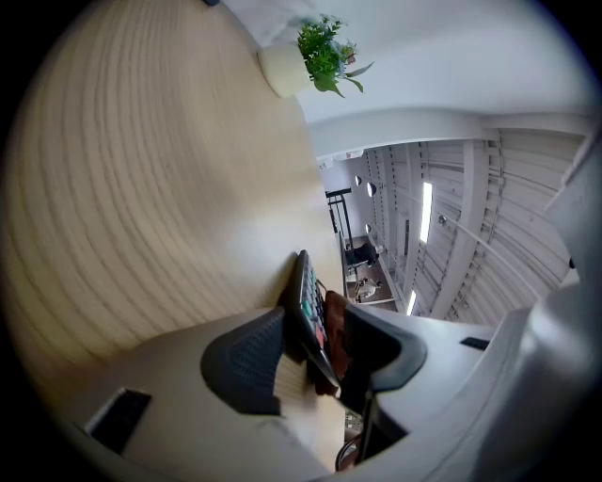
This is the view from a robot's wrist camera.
(1) Check: point (375,299) nearer than 1000cm to camera?
Solution: Yes.
(2) Is it the case that point (425,281) is closer to the camera than point (188,158)?
Solution: No.
(3) Now determine: point (397,303) or point (271,206), which is farther from the camera?
Solution: point (397,303)
(4) How far is point (397,303) from point (207,153)? Roughly is fine.
Solution: They're about 565cm apart.
(5) Let me know the depth of point (207,153). Roughly is fine.
Solution: 7cm from the camera.
(6) What is the distance between the camera and point (433,168)? Roughly is fine.
Solution: Its depth is about 231cm.
(7) Between point (271,206) and point (375,299), what's the distance? Roughly is fine.
Solution: I'd say 543cm.
(8) Distance of point (433,168) relative to point (425,281)? Roughly is fine.
Solution: ~312cm
